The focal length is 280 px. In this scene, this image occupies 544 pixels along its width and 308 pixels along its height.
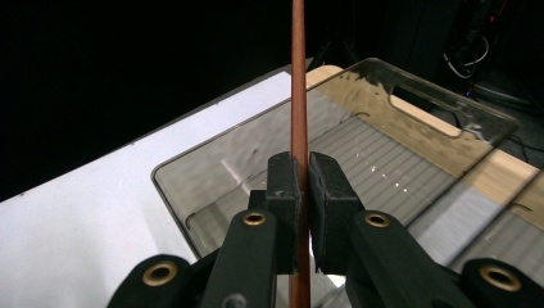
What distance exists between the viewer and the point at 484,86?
133.8cm

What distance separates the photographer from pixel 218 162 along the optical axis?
26.2 centimetres

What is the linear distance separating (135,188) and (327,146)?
0.726 feet

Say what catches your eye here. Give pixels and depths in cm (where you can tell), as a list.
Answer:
- bin (399, 159): 30.1 cm
- chopstick (298, 84)

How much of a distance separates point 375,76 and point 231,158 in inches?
7.42

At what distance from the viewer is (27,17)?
38.4 centimetres

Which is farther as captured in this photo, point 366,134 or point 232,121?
point 232,121

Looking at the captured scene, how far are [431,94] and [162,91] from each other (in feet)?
1.57

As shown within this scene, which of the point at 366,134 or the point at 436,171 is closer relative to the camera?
the point at 436,171

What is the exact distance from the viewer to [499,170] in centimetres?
27.6

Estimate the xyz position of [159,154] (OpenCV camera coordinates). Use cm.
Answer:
(-13.7, 0.1, 34.1)

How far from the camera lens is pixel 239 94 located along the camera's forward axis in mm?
415

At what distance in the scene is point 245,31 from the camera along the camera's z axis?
2.069 feet

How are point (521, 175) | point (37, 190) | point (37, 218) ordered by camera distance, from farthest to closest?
point (37, 190), point (37, 218), point (521, 175)

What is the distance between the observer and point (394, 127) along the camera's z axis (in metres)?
0.33

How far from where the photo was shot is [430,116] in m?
0.31

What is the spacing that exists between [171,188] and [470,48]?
1503mm

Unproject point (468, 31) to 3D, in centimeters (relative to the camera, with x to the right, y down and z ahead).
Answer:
(88.6, -55.2, 124.3)
